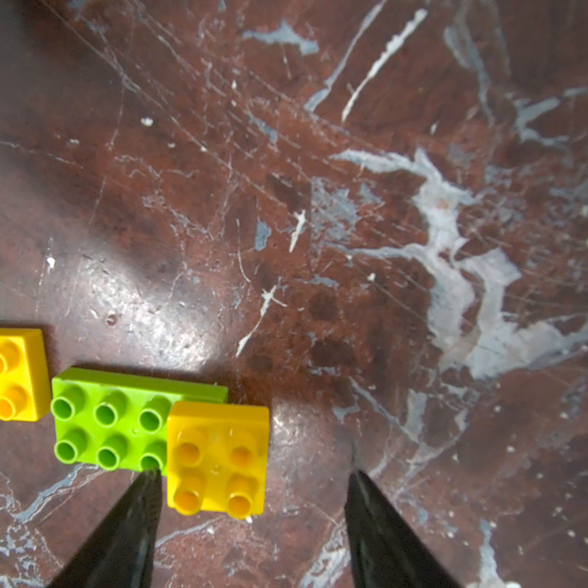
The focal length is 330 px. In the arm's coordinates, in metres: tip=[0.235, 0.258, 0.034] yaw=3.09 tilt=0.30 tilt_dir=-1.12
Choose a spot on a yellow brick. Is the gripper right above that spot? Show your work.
Yellow brick: at (217, 459)
Going straight down, the gripper lands at: (255, 469)
Gap right in the image: about -0.012 m
Gap up in the image: about 0.002 m
Image right, in the arm's axes = (cos(yaw), sin(yaw)) = (cos(3.09), sin(3.09)) = (-0.999, 0.052)
Image up, in the arm's axes = (-sin(yaw), cos(yaw)) = (-0.052, -0.999)
Move = gap right * image right + gap up * image up = -0.012 * (-0.999, 0.052) + 0.002 * (-0.052, -0.999) = (0.012, -0.003) m
New position = tip + move = (0.235, 0.258) + (0.012, -0.003) = (0.247, 0.255) m
Distance to move = sqrt(0.012^2 + (-0.003)^2) = 0.012 m
Lined up (within 0.02 m)? 0.012 < 0.02, so yes
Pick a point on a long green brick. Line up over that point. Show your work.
Long green brick: at (115, 423)
Going straight down, the gripper lands at: (255, 469)
Gap right in the image: about -0.050 m
Gap up in the image: about 0.004 m
Image right, in the arm's axes = (cos(yaw), sin(yaw)) = (cos(3.09), sin(3.09)) = (-0.999, 0.052)
Image up, in the arm's axes = (-sin(yaw), cos(yaw)) = (-0.052, -0.999)
Move = gap right * image right + gap up * image up = -0.050 * (-0.999, 0.052) + 0.004 * (-0.052, -0.999) = (0.050, -0.007) m
New position = tip + move = (0.235, 0.258) + (0.050, -0.007) = (0.285, 0.251) m
Distance to move = sqrt(0.050^2 + (-0.007)^2) = 0.050 m
Lined up before moving (within 0.02 m)? 0.050 >= 0.02, so no
